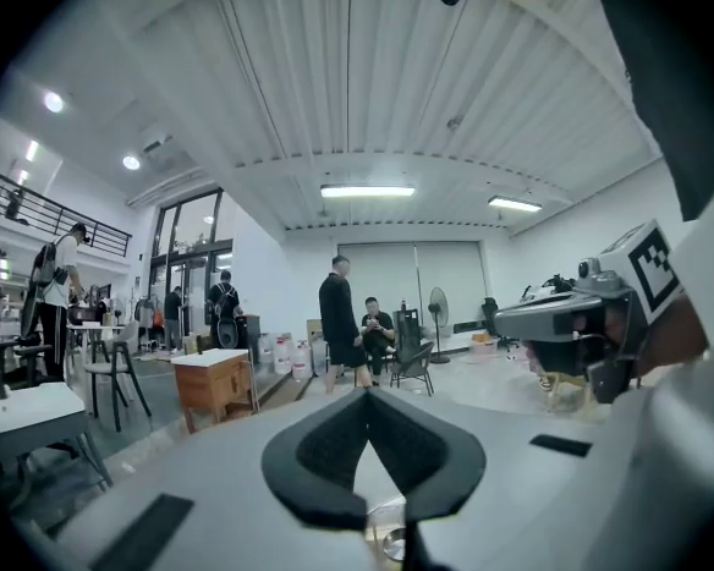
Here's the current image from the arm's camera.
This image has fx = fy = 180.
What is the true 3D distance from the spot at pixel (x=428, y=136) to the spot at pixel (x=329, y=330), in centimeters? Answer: about 234.6 cm
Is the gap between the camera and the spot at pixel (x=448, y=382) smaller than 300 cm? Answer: yes
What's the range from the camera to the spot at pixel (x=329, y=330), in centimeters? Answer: about 182.2 cm
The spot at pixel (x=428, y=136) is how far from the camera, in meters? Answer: about 1.615 m
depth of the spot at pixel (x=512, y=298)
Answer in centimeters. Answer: about 355.1 cm
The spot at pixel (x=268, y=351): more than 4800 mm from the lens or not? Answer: no
